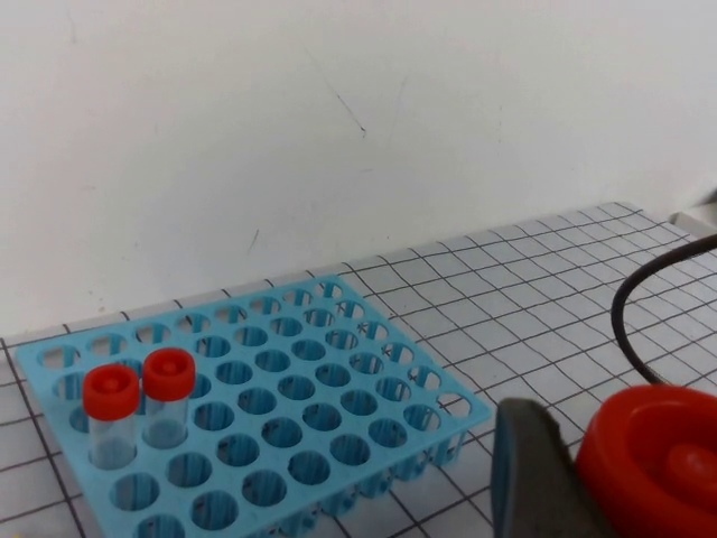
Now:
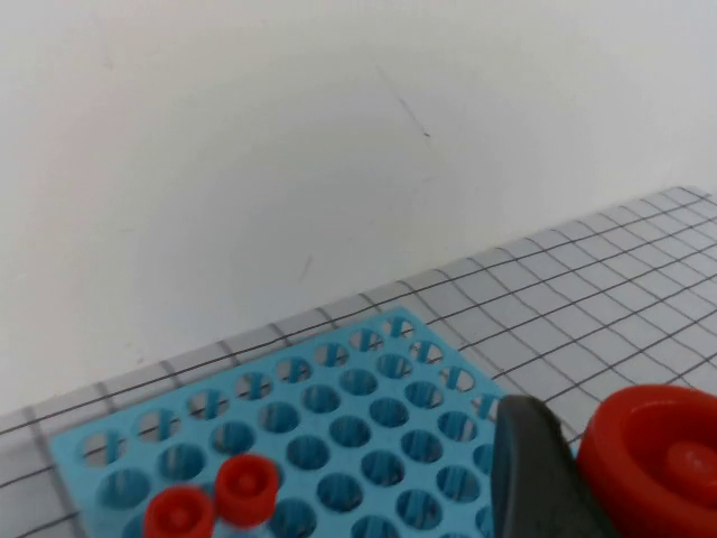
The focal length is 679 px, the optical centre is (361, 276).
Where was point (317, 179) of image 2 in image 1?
[265, 160]
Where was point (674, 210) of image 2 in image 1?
[607, 221]
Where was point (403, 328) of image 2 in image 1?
[334, 292]
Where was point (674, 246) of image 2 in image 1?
[601, 250]
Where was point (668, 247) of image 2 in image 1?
[594, 250]
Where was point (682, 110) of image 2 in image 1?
[611, 129]
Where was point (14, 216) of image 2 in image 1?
out of view
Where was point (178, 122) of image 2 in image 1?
[142, 98]
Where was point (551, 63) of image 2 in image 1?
[481, 76]
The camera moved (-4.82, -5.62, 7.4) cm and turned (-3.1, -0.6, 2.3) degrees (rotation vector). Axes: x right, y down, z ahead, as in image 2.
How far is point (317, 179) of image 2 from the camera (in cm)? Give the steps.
Match in image 1: (265, 160)
Lens distortion: small
With the camera's turn undone = (265, 160) rotated by (3.1, 0.6, -2.3) degrees = (266, 126)
Disparity in y = 126 − 179 = -53 px
Pixels from centre = 126 − 276 = -150 px
Depth = (focal length × move down − pixels from centre × move ahead) ÷ disparity = (679 × (-5.62) − (-150) × 7.4) ÷ (-53) = (-3815.98 − (-1110)) ÷ (-53) = -2705.98 ÷ (-53) = 51.1 cm
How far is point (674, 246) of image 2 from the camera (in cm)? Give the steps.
Match in image 1: (601, 250)
Lens distortion: small
With the camera's turn undone = (601, 250) rotated by (3.1, 0.6, -2.3) degrees = (608, 203)
Disparity in x = 608 − 674 = -66 px
Pixels from centre = 608 − 361 = 247 px
Depth = (focal length × move right − pixels from centre × move ahead) ÷ disparity = (679 × (-4.82) − 247 × 7.4) ÷ (-66) = (-3272.78 − 1827.8) ÷ (-66) = -5100.58 ÷ (-66) = 77.3 cm
